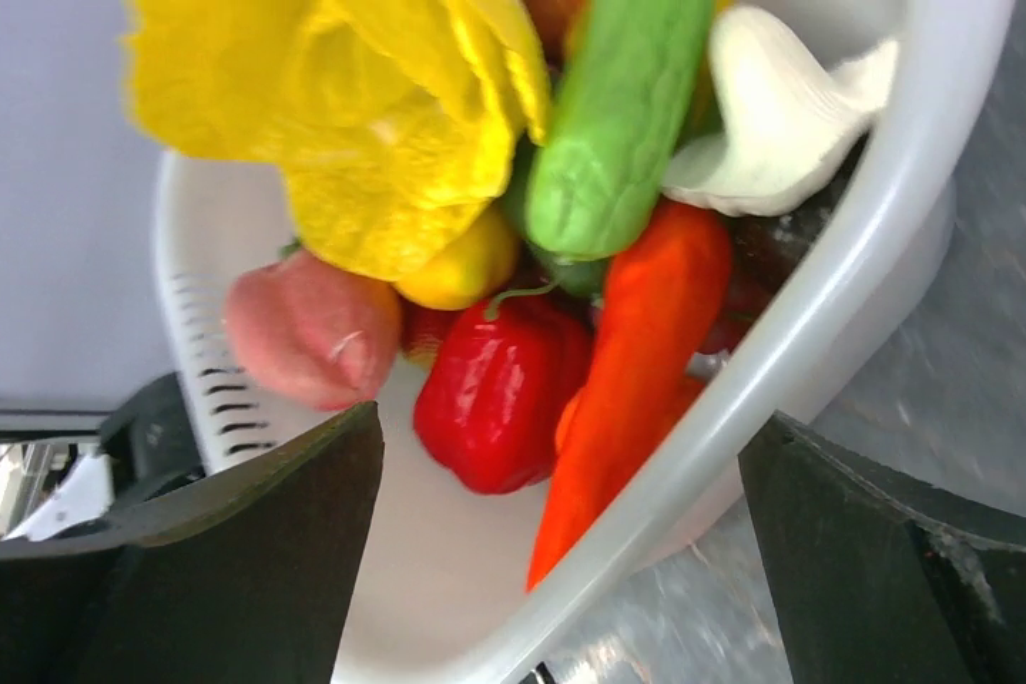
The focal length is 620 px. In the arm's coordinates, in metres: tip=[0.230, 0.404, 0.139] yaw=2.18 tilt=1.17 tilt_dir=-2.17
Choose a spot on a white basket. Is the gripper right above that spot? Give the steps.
White basket: at (851, 292)
Spot straight below the gripper: (639, 417)
Offset right in the image ≈ 0.069 m
Offset up in the image ≈ 0.019 m
Image right, in the arm's axes = (cos(yaw), sin(yaw)) = (cos(2.18), sin(2.18)) = (-0.572, 0.820)
Image up, in the arm's axes = (-sin(yaw), cos(yaw)) = (-0.820, -0.572)
Move = offset right × image right + offset up × image up = 0.069 × (-0.572, 0.820) + 0.019 × (-0.820, -0.572) = (-0.055, 0.046) m
Goal = tip + move = (0.230, 0.404) + (-0.055, 0.046) = (0.175, 0.450) m
Length of the move = √((-0.055)² + 0.046²) = 0.072 m
Lined up (within 0.02 m)? 0.072 ≥ 0.02, so no
